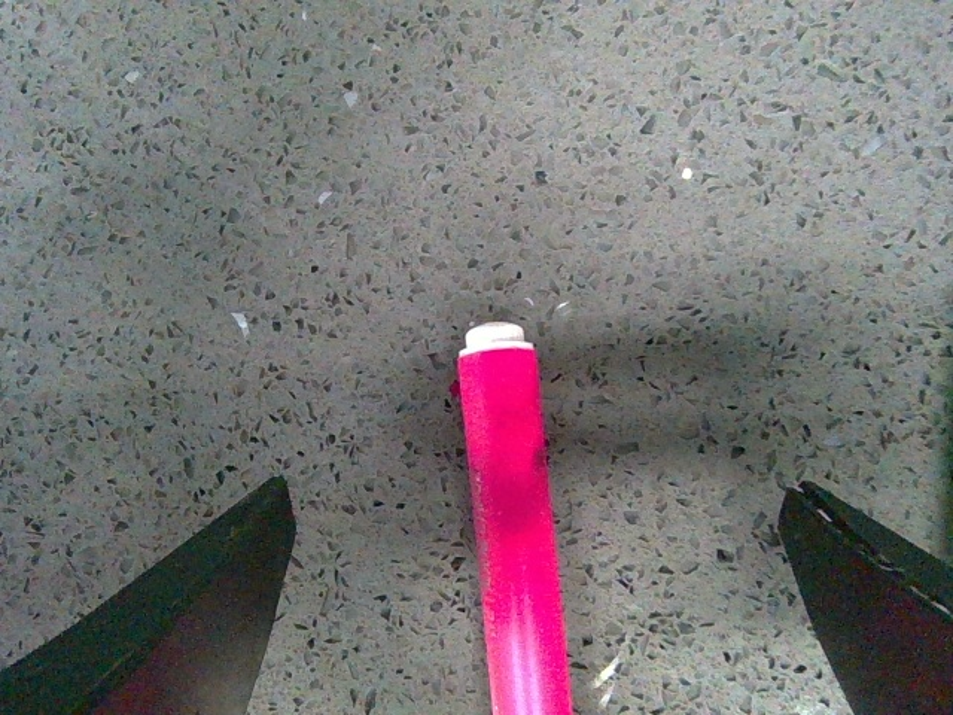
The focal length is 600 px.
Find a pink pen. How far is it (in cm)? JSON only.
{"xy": [515, 520], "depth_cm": 10.8}
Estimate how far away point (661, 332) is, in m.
0.120
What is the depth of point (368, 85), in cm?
13.3
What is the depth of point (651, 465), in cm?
11.8
